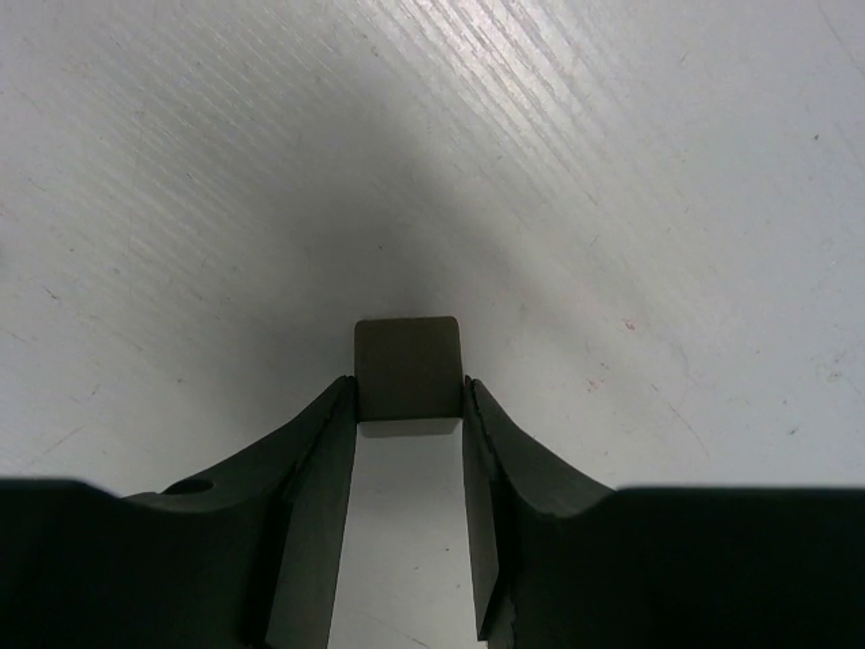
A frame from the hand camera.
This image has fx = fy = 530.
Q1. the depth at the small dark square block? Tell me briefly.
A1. The camera sees the small dark square block at a depth of 14.3 centimeters.

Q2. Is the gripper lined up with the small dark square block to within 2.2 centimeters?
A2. yes

